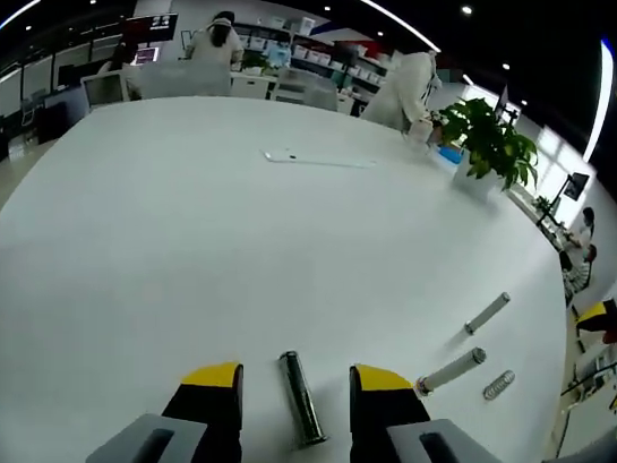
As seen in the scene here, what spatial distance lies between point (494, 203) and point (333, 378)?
1.053 m

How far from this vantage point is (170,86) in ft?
2.549

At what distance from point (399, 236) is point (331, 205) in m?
0.097

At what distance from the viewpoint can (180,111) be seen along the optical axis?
0.514m

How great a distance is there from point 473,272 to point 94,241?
1.523 ft

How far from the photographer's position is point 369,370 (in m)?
0.094

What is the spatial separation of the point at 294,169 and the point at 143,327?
11.81 inches

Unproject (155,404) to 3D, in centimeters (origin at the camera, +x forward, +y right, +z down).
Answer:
(8.6, -8.5, 9.4)

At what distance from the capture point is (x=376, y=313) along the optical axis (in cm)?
18.7

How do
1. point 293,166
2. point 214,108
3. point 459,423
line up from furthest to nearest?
point 214,108, point 293,166, point 459,423

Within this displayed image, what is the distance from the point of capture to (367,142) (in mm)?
681

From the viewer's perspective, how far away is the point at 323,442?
96 millimetres

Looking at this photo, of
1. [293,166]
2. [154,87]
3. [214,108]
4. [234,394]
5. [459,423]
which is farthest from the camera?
[154,87]

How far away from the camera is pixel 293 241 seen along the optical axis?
0.746 feet

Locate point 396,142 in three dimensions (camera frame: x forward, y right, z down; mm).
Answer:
(895, 361, -374)

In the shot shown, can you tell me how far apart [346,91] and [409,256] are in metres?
4.273

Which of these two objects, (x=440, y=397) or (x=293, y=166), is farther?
(x=293, y=166)

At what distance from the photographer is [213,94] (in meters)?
0.939

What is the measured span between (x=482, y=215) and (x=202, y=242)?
694 millimetres

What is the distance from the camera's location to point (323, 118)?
2.588ft

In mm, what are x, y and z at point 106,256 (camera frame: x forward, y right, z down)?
(148, -169, 16)

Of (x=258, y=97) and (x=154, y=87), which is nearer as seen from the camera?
(x=154, y=87)

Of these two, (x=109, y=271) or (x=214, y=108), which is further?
(x=214, y=108)
